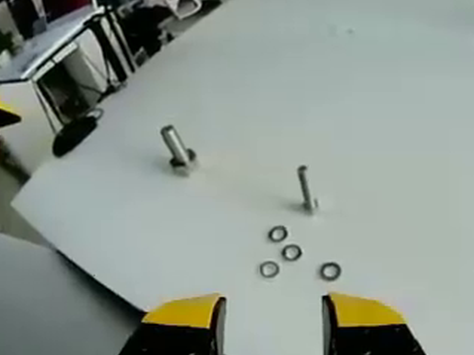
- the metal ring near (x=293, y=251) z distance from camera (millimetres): 287
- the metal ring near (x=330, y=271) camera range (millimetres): 262
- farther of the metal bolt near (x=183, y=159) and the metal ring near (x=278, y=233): metal bolt
